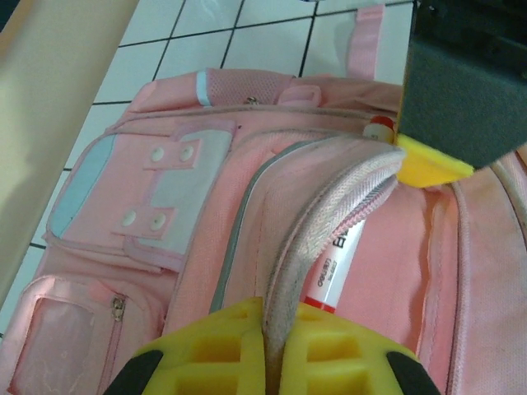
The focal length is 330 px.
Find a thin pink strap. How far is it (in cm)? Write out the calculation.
Pixel: (361, 55)
Edges: (351, 38), (378, 42)
Size in the image = √((378 − 351)² + (42 − 38)²) = 27 px
True size ≈ 2.7 cm
Distance from the camera = focal length × true size ÷ size in the image = 330 × 2.7 ÷ 27 = 33.0 cm
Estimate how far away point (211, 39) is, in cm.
40.3
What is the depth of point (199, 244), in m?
0.21
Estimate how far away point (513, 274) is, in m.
0.17
